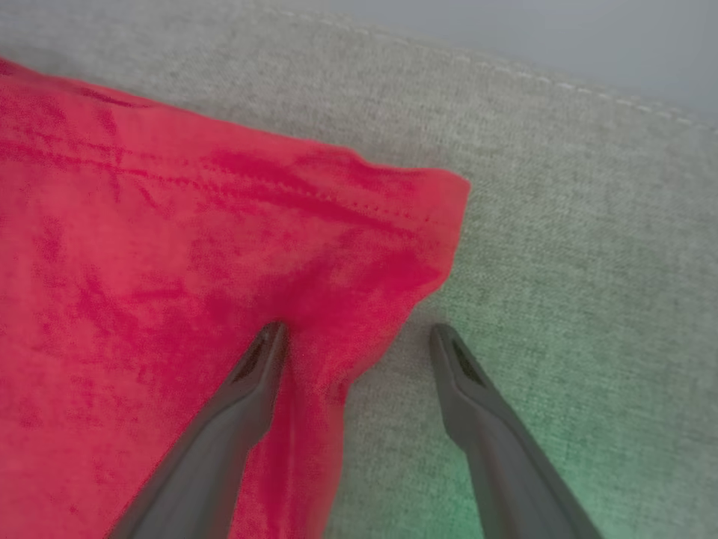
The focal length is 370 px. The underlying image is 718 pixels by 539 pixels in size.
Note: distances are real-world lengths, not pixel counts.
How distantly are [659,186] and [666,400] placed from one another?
6.7cm

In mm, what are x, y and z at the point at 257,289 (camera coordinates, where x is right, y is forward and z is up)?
(-30, 109, -6)

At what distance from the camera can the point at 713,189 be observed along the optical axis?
0.117 metres

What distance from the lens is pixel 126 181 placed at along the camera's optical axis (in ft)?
0.372

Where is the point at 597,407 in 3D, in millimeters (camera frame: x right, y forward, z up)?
(70, 108, -40)

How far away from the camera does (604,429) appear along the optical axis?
0.351 feet

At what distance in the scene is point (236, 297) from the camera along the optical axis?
0.108 meters

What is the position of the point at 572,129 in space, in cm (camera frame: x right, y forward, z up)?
(7.2, 12.4, 4.7)

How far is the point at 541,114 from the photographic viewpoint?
125 mm

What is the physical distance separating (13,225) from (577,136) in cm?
18.1

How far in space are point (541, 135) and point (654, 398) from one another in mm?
88

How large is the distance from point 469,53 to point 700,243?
0.098 metres

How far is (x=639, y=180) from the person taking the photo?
12.0cm

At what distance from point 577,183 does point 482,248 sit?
0.128ft

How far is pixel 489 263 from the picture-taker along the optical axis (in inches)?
4.58

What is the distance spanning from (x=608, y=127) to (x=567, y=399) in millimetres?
90

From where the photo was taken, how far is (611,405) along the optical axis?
0.109 metres

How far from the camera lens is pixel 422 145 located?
110mm
